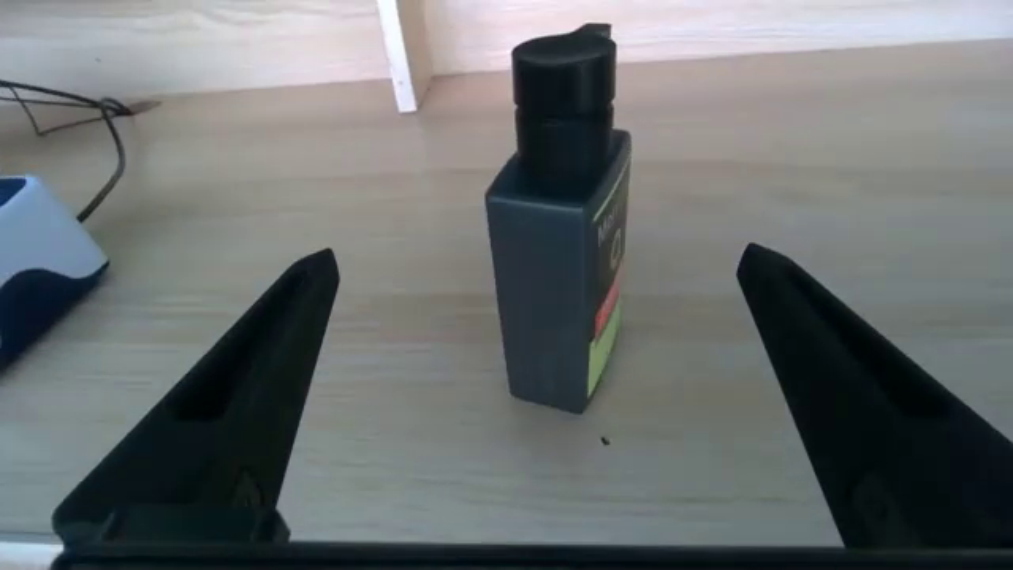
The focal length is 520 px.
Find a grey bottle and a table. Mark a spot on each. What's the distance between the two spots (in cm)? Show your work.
Grey bottle: at (553, 301), depth ≈ 18.2 cm
Table: at (793, 143), depth ≈ 35.6 cm
Offset in the image plane ≈ 21.1 cm
Depth offset = 35.6 − 18.2 = 17.4 cm
Straight-line distance = √(offset in the image plane² + depth offset²) = √(21.1² + 17.4²) = 27.3 cm
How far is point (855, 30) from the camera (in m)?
0.447
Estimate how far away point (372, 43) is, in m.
0.526
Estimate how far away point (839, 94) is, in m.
0.399
